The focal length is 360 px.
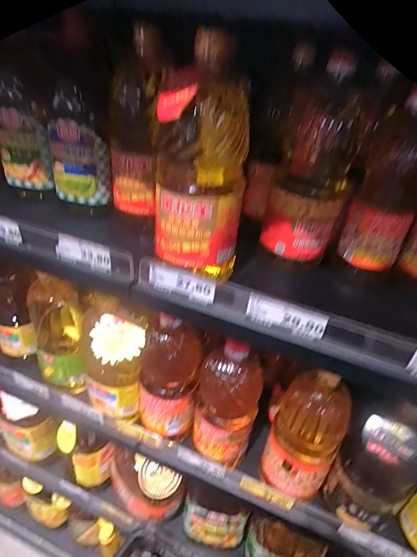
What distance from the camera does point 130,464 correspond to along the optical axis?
2.646ft

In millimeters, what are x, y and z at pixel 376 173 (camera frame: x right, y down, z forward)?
(221, -138, 479)

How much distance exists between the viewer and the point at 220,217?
1.403 feet

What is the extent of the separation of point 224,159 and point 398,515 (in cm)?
60.8

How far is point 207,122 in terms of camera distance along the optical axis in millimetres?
376

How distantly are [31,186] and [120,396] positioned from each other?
1.343 feet

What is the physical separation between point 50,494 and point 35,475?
0.085m

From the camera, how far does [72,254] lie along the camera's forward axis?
503mm

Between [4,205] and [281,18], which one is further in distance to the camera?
[4,205]

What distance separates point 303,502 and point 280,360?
0.808ft

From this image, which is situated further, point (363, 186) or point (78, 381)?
point (78, 381)

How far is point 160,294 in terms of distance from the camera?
1.599 feet

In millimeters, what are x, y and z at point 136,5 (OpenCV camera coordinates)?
(-87, -331, 442)

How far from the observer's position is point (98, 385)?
66.8 centimetres

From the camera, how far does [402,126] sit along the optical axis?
0.479 metres

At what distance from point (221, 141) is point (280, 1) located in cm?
20.8

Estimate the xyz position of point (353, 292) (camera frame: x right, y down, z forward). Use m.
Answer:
(0.216, 0.021, 0.543)

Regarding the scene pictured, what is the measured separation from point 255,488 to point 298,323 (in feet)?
1.227

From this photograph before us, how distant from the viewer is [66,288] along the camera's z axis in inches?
25.21

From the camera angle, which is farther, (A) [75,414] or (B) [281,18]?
(A) [75,414]

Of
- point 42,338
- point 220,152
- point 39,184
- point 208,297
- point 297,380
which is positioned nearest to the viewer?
point 220,152

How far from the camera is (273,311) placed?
1.392 ft

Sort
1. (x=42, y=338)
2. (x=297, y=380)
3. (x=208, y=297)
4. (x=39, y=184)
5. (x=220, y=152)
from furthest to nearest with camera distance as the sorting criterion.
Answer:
(x=42, y=338) > (x=39, y=184) > (x=297, y=380) > (x=208, y=297) > (x=220, y=152)
